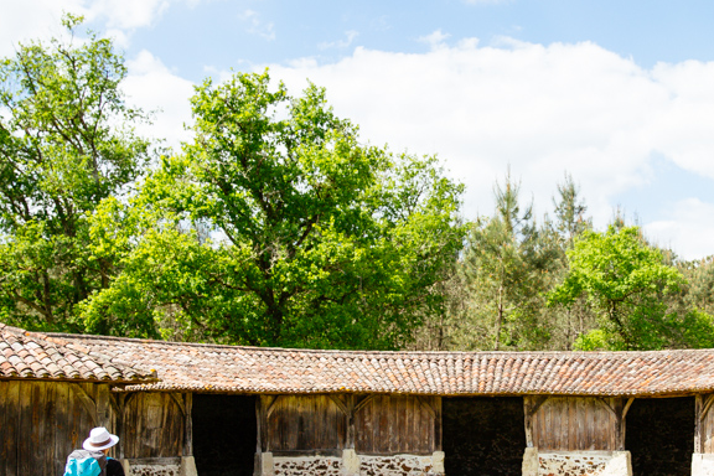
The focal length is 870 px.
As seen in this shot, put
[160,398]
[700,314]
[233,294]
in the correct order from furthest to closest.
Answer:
[700,314] → [233,294] → [160,398]

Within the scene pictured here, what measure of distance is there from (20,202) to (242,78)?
9.98 metres

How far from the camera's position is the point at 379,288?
3401 centimetres

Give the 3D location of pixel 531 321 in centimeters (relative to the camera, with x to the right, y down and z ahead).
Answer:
(895, 429, 4382)

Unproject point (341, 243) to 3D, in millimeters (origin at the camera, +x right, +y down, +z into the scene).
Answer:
(-484, 231, 32114)

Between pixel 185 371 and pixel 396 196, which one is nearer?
pixel 185 371

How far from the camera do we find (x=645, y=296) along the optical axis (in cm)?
3999

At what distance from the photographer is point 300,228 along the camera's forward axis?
33992 millimetres

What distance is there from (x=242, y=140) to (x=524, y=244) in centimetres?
1685

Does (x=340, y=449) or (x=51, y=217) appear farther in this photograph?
(x=51, y=217)

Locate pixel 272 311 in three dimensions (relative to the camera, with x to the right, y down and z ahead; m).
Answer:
(-3.15, 2.87, 34.15)

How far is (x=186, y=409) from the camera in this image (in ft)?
80.2

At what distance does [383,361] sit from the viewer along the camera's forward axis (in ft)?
87.8

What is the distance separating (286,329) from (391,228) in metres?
6.16

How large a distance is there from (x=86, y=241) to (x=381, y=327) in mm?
11969

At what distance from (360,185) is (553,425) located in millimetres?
13723

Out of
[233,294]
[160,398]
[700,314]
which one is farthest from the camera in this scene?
[700,314]

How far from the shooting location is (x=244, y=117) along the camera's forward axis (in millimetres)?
34151

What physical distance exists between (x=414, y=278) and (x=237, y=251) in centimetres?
802

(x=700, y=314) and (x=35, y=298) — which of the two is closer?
(x=35, y=298)

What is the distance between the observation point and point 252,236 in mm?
34003

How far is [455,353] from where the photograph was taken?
27.3 m

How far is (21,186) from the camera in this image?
3633 cm
